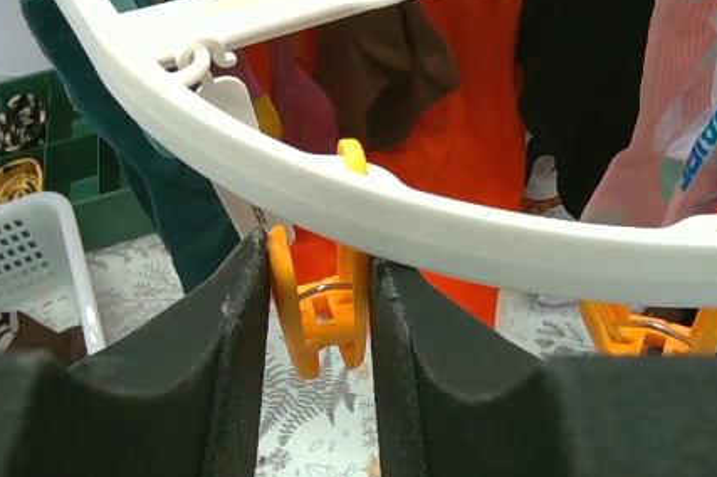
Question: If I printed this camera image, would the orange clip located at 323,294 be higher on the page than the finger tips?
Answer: nope

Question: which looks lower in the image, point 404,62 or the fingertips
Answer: the fingertips

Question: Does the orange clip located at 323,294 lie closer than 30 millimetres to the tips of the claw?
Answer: yep

